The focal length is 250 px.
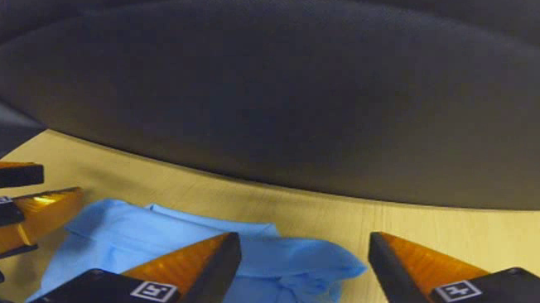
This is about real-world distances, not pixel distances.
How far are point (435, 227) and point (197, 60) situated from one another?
1.099 ft

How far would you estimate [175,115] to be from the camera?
250 millimetres

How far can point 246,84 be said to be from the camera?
0.632ft

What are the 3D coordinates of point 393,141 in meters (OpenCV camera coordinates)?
(0.109, -0.010, 0.204)

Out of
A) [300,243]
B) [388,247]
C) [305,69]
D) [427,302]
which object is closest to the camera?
[427,302]

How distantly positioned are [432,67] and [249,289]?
0.272m

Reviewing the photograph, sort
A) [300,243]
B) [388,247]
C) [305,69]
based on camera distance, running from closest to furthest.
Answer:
1. [388,247]
2. [305,69]
3. [300,243]

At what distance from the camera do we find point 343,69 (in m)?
0.160

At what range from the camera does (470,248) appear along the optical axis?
210 mm

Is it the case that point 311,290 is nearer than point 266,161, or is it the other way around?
point 311,290

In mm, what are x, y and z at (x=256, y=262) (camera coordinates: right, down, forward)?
(-18, 131, 239)

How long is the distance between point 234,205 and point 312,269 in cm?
13.0

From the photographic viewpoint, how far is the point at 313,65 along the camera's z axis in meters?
0.164

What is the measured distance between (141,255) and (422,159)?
1.078ft

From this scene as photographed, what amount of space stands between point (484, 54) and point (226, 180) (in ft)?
1.083

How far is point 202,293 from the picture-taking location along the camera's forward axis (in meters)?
0.084

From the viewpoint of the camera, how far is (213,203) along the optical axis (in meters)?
0.307

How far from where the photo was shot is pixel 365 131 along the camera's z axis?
203 mm

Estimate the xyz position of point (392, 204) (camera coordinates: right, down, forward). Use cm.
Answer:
(15.8, 8.1, 29.4)

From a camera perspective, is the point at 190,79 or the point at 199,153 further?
the point at 199,153

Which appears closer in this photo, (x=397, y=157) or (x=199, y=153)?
(x=397, y=157)

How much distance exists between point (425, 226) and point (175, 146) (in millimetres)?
338

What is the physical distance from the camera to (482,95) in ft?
0.437
